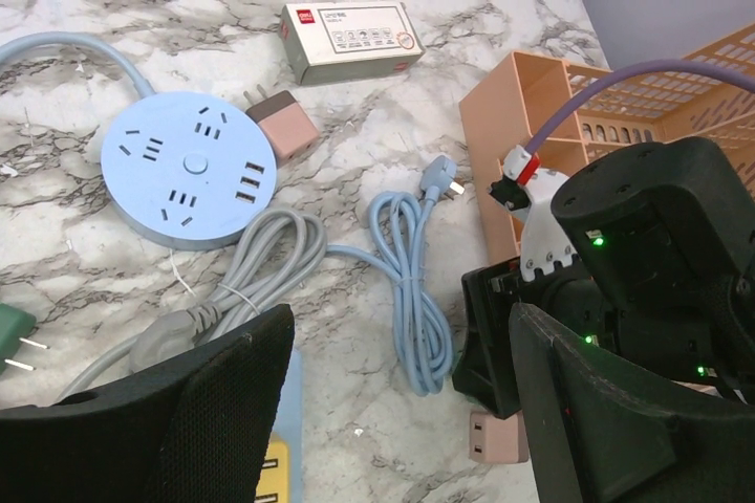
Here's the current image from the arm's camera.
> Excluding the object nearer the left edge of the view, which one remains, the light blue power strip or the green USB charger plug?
the light blue power strip
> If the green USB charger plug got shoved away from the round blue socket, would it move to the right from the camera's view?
no
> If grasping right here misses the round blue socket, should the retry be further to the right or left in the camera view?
left
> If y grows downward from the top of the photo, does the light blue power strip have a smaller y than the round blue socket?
no
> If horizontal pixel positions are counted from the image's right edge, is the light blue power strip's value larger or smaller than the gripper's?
larger
